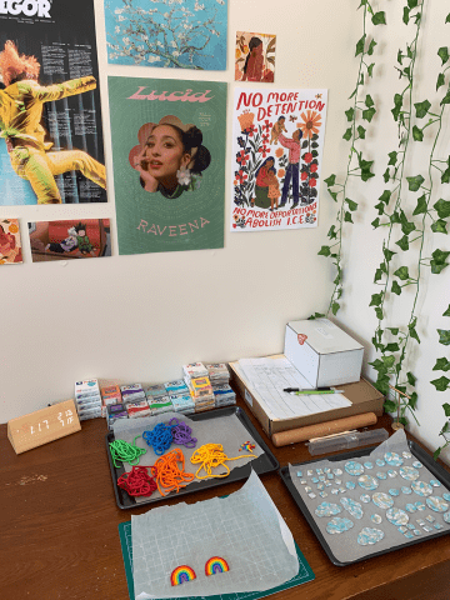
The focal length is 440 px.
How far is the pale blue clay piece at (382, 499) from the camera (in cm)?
92.8
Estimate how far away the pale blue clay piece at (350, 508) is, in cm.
90.8
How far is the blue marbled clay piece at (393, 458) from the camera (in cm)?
104.0
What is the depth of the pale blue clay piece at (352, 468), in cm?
100.7
